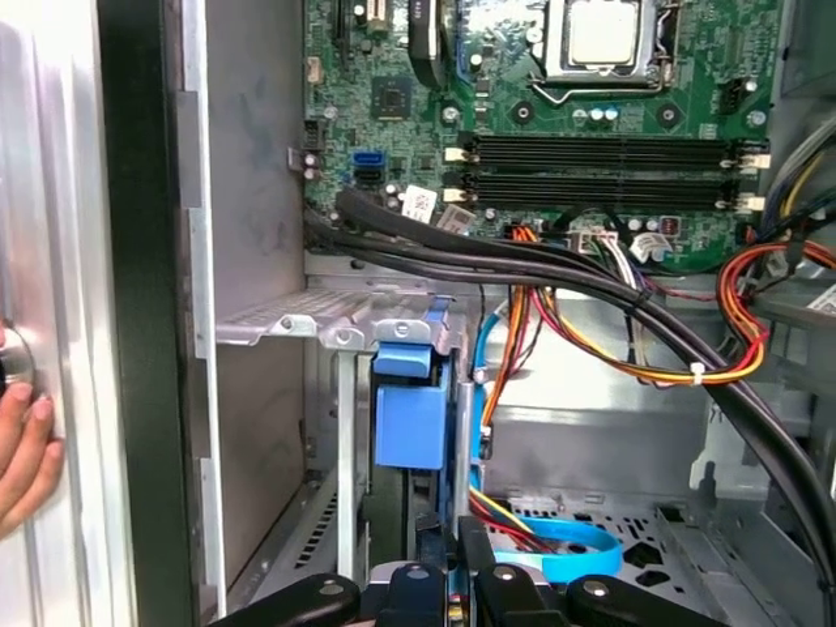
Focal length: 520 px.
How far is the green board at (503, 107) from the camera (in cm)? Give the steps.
True size ≈ 24.4 cm
Edge pixels: (306, 107), (768, 107)
Apparent size = 768 - 306 = 462 px
Distance from the camera = focal length × true size / apparent size = 520 × 24.4 / 462 = 27.5 cm
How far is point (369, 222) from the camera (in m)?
0.230
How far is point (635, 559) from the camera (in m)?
0.272
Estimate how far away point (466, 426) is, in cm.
17.2
